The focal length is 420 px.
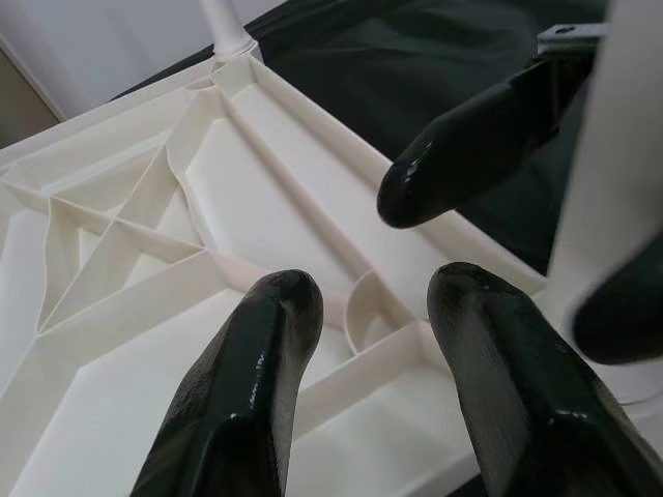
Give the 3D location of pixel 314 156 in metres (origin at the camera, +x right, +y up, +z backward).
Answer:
(-0.016, 0.062, -0.286)

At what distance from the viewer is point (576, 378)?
0.060 meters

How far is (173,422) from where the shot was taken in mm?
59

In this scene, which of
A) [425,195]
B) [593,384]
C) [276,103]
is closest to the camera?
[593,384]

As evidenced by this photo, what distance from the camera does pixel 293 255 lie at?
0.741ft

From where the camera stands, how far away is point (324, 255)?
8.68 inches

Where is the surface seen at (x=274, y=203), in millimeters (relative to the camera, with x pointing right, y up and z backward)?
(-40, 28, -263)

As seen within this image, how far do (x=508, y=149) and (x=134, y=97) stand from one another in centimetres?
38.5

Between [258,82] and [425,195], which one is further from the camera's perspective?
[258,82]

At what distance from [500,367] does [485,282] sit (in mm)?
22

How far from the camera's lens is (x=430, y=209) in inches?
4.64

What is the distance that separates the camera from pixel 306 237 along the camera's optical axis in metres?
0.233

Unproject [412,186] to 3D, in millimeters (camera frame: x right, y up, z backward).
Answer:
(20, 16, -114)

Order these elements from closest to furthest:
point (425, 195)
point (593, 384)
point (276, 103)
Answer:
1. point (593, 384)
2. point (425, 195)
3. point (276, 103)

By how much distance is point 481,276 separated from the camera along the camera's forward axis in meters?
0.087

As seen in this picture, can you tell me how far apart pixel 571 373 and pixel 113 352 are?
20.8 cm

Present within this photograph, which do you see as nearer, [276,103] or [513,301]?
[513,301]

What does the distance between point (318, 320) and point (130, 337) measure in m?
0.148

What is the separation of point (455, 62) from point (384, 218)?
34.2cm

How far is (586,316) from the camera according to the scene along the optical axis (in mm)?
82

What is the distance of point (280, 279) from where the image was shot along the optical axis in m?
0.092

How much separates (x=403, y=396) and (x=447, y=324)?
3.11 inches

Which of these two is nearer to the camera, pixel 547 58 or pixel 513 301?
pixel 513 301
